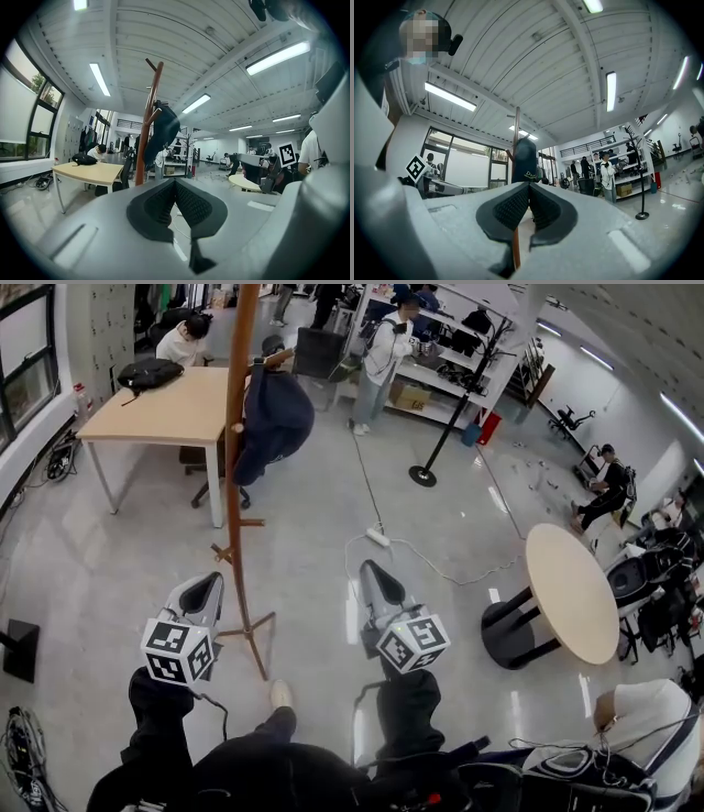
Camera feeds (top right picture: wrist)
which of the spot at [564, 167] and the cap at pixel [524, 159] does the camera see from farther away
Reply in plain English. In terms of distance to the camera, between the spot at [564, 167] and the cap at pixel [524, 159] the larger belongs to the spot at [564, 167].
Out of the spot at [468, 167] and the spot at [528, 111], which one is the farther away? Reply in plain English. Of the two, the spot at [468, 167] and the spot at [528, 111], the farther is the spot at [468, 167].
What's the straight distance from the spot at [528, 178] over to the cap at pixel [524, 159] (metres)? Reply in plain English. Straight-line distance, the spot at [528, 178] to the cap at pixel [524, 159]: 0.10 meters.
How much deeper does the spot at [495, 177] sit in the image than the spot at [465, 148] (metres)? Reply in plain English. The range offset of the spot at [495, 177] beyond the spot at [465, 148] is 0.55 meters.
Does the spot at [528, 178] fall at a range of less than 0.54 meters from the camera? Yes
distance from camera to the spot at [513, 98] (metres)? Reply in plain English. The spot at [513, 98] is at a depth of 1.75 meters.
